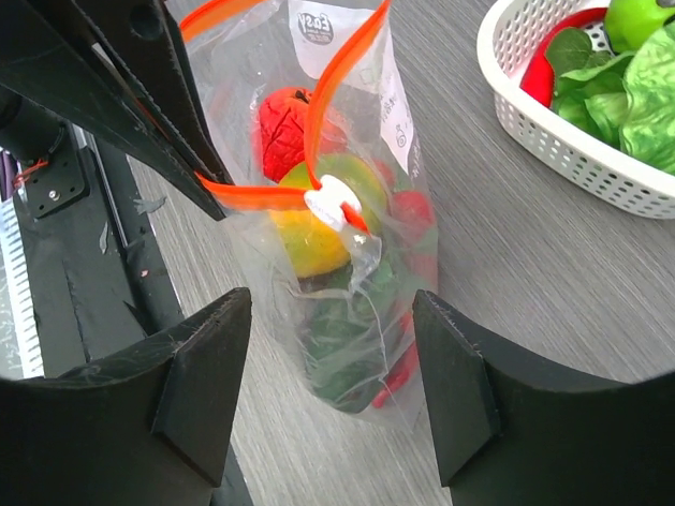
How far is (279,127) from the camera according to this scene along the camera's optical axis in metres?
0.28

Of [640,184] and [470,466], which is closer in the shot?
[470,466]

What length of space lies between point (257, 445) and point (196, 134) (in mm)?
282

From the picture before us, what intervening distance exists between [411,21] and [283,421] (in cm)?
42.7

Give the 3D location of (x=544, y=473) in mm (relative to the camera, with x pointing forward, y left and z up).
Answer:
(60, -30, -32)

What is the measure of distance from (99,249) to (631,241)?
49.6 cm

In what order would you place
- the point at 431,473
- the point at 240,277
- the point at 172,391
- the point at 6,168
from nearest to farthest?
the point at 172,391
the point at 431,473
the point at 240,277
the point at 6,168

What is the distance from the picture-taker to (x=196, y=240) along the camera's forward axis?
41.8 centimetres

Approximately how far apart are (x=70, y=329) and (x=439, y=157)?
0.39 m

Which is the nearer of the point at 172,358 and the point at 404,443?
the point at 172,358

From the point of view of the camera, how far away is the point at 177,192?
0.44m

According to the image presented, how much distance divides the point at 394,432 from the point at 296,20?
11.68 inches

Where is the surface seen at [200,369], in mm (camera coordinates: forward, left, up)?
(96, 32, -27)

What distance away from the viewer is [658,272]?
1.055 feet

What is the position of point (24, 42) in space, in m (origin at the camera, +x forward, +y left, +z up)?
(0.093, 0.070, 0.047)

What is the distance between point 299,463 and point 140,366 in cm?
28.7

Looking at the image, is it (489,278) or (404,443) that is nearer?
(404,443)

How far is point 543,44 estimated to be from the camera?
1.241ft

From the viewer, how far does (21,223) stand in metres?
0.47

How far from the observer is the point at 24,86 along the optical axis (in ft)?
0.33

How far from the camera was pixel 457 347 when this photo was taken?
0.10 meters

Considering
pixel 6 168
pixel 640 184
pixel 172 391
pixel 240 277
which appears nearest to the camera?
pixel 172 391

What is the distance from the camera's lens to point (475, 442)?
8.1cm
